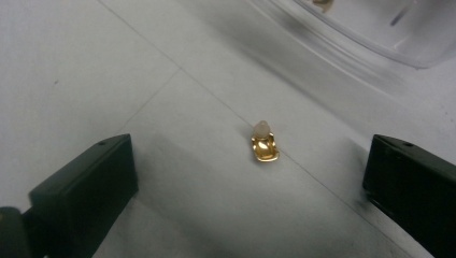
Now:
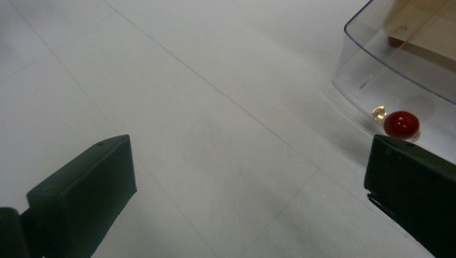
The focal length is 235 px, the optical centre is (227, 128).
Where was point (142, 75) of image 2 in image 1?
out of view
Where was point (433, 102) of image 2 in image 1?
out of view
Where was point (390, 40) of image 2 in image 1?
out of view
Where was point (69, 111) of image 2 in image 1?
out of view
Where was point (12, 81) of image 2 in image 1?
out of view
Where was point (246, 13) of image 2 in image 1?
out of view
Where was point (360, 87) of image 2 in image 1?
out of view
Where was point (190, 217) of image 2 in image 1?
out of view
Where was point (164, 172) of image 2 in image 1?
out of view
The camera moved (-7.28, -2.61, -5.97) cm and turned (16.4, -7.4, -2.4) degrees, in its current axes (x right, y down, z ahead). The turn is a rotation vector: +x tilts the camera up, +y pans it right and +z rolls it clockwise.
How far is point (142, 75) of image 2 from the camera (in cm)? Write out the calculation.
Same point in image 1: out of view, so can't triangulate
Depth ≈ 23.6 cm
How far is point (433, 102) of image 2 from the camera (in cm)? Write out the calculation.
Same point in image 1: out of view, so can't triangulate
Depth ≈ 18.3 cm
